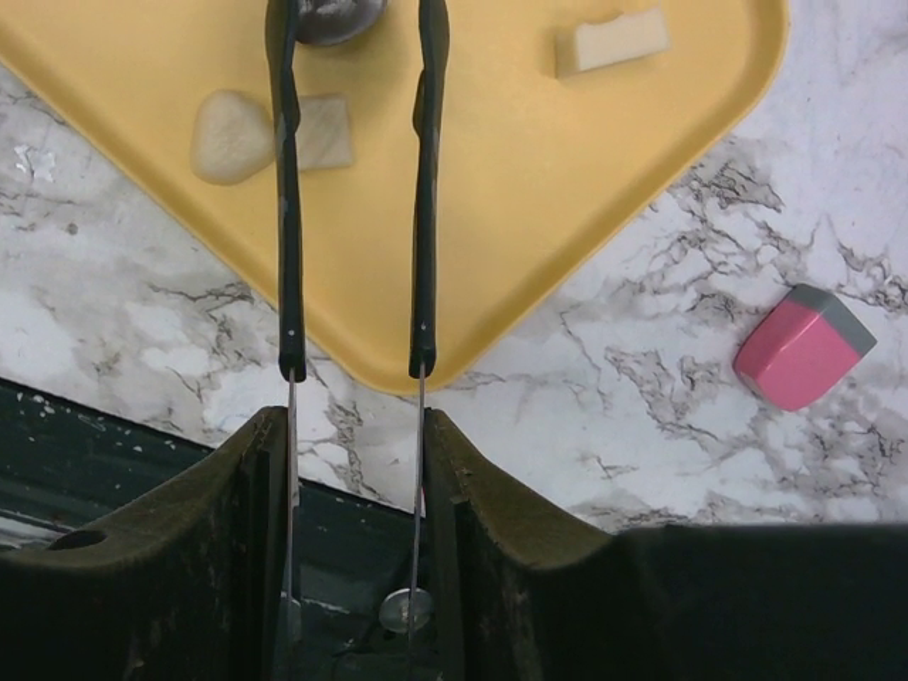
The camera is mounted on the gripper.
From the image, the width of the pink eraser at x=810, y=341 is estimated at 0.05 m.
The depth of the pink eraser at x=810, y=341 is 0.28 m.
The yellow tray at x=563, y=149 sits 0.25 m from the camera.
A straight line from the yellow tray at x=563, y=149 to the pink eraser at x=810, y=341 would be 0.15 m long.
